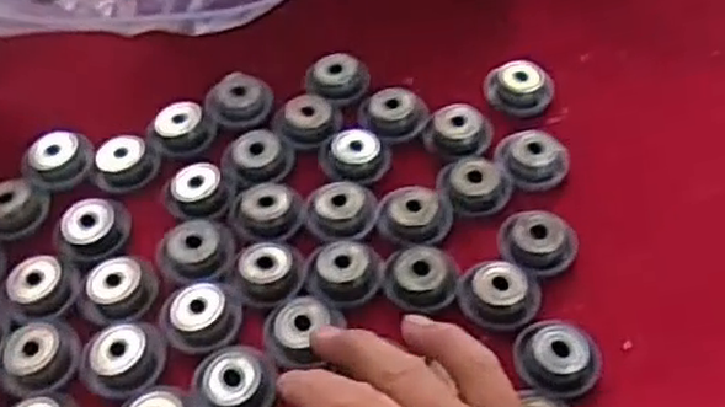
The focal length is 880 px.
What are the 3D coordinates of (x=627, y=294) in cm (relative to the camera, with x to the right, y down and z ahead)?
(11.6, 4.0, 39.3)

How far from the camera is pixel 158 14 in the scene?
510mm

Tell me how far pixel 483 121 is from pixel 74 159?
0.204m

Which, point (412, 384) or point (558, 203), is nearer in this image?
point (412, 384)

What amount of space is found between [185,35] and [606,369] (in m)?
0.288

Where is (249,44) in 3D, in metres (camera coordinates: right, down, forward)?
(-0.064, -0.089, 0.492)

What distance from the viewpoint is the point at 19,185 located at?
413 mm

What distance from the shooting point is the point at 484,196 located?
0.416m

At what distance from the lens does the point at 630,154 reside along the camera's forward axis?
0.444 m

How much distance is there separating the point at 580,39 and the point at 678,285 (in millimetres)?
159

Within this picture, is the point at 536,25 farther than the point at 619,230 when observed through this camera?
Yes

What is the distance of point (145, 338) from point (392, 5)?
24.8cm

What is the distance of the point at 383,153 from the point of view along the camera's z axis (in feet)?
1.423

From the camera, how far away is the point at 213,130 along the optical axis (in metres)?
0.447

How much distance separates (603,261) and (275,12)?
0.233 metres

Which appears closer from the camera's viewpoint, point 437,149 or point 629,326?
point 629,326

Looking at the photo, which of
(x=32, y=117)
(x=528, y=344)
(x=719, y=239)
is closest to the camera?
(x=528, y=344)

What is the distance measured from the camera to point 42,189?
1.369ft

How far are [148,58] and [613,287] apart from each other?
273 mm

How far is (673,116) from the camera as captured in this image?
0.459m

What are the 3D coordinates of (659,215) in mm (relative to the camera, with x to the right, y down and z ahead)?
(140, 6, 422)

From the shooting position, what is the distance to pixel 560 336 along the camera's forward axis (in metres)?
0.366

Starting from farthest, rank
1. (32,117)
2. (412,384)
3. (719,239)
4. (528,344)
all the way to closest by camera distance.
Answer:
(32,117) > (719,239) > (528,344) > (412,384)
